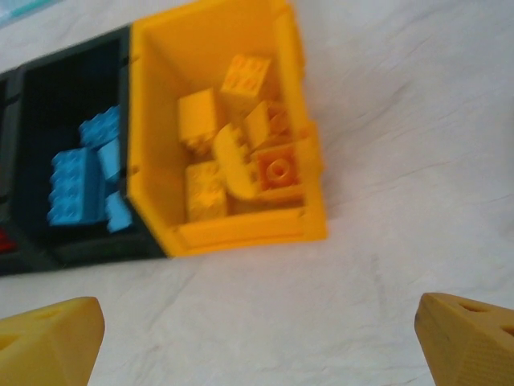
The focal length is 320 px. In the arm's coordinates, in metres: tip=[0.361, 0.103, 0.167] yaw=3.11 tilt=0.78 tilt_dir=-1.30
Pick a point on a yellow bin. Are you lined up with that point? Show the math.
Yellow bin: at (157, 120)
Going straight down, the gripper lands at: (317, 294)
Error right in the picture: about -0.104 m
Error up in the picture: about 0.128 m
Picture right, in the arm's axes = (cos(yaw), sin(yaw)) = (cos(3.11), sin(3.11)) = (-1.000, 0.032)
Picture up, in the arm's axes = (-sin(yaw), cos(yaw)) = (-0.032, -1.000)
Move = error right * picture right + error up * picture up = -0.104 * (-1.000, 0.032) + 0.128 * (-0.032, -1.000) = (0.100, -0.131) m
Target = tip + move = (0.361, 0.103) + (0.100, -0.131) = (0.461, -0.028) m
Distance to move = sqrt(0.100^2 + (-0.131)^2) = 0.165 m
Lined up (within 0.02 m)? 0.165 >= 0.02, so no
